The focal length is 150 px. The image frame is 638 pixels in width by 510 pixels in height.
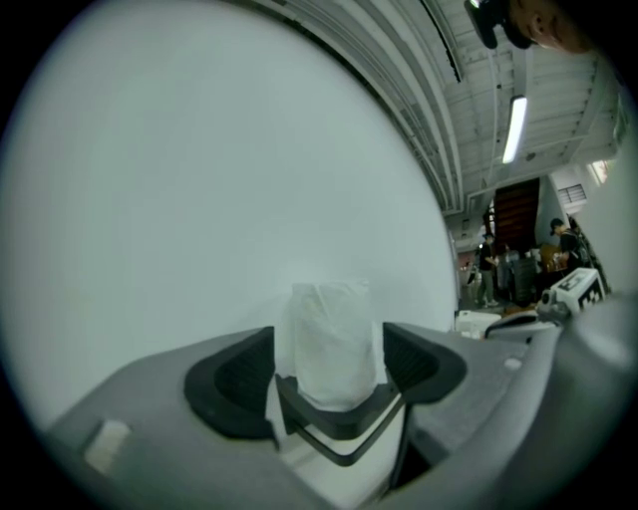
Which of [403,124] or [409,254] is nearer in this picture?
[409,254]

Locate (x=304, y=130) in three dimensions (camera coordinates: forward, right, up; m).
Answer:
(0.229, -0.034, 0.226)

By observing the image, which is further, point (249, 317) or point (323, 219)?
point (323, 219)

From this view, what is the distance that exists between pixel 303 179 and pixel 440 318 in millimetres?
1242

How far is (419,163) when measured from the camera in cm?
153.1

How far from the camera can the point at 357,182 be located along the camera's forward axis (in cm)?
32.0

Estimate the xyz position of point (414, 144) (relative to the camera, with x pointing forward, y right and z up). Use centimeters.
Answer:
(132.6, 103.3, 123.6)

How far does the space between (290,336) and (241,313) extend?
0.06 meters

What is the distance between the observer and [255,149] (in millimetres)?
163

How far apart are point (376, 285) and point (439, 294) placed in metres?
0.93

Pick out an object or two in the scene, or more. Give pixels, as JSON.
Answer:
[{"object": "roll", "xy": [333, 343]}]

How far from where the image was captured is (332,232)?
24.0 centimetres

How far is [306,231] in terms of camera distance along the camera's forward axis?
0.20 m

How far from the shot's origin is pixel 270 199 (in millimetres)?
172

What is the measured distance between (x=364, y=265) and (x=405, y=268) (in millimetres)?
245

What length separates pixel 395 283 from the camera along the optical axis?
15.09 inches

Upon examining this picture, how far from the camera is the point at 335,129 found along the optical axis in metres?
0.30

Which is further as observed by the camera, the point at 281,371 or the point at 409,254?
the point at 409,254
